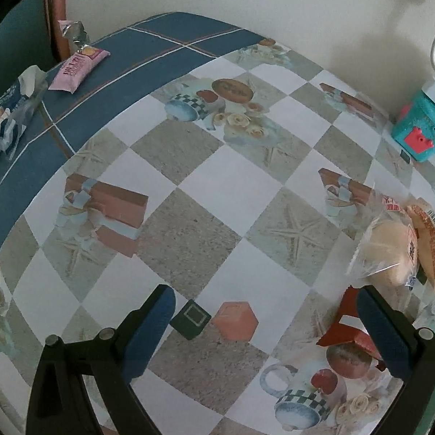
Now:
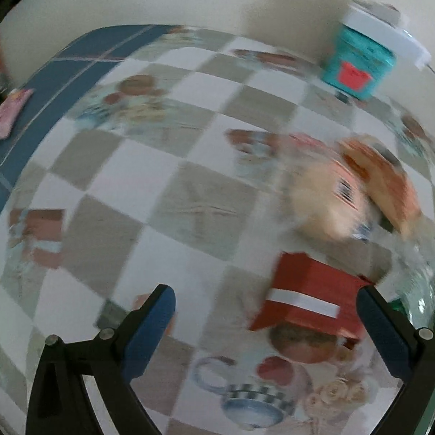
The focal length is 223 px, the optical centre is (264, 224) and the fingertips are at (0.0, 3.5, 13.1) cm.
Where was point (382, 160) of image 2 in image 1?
[434, 228]
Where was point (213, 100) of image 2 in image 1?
[306, 132]
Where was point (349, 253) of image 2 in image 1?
[393, 295]
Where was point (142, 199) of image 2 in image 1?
[242, 212]
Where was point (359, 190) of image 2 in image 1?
[415, 249]
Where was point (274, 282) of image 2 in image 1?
[340, 309]
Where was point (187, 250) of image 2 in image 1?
[279, 270]
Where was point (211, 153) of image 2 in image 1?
[305, 186]
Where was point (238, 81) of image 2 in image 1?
[326, 118]
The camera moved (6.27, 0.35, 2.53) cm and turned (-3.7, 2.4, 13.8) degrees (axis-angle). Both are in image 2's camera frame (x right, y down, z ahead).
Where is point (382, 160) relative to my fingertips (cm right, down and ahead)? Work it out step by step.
Same point in image 1: (434, 228)
Lens distortion: too large to triangulate
Depth by eye ≈ 16.2 cm
Right of the camera ≈ 9.9 cm
Down from the camera ≈ -5.3 cm
Offset = (right, down, depth) - fingertips = (9.9, -5.3, 16.2) - (0.0, 3.5, 13.1) = (9.9, -8.8, 3.1) cm
Would closing now pinch that exact spot? no
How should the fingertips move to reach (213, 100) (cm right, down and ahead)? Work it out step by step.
Same point in image 1: (306, 132)
Lens distortion: too large to triangulate
Depth by eye ≈ 19.6 cm
Right of the camera ≈ -5.1 cm
Down from the camera ≈ -12.5 cm
Offset = (right, down, depth) - fingertips = (-5.1, -12.5, 19.6) - (0.0, 3.5, 13.1) = (-5.1, -16.0, 6.5) cm
Would closing now pinch that exact spot? no
